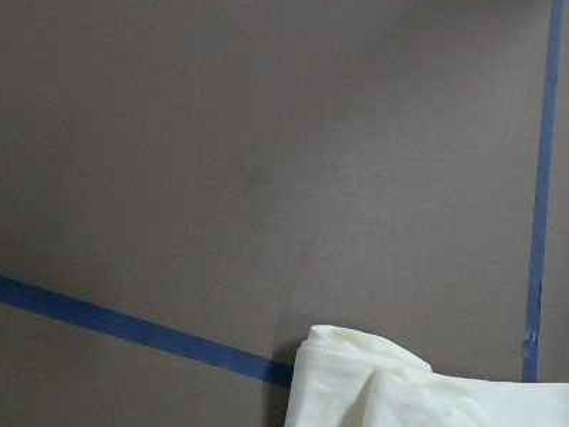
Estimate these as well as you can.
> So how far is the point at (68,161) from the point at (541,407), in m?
0.266 meters
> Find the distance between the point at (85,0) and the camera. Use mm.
315 millimeters
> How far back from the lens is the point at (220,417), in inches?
10.9 inches
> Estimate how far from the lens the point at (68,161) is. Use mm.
286 millimeters
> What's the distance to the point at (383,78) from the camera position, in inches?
14.7 inches
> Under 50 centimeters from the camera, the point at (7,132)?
Yes
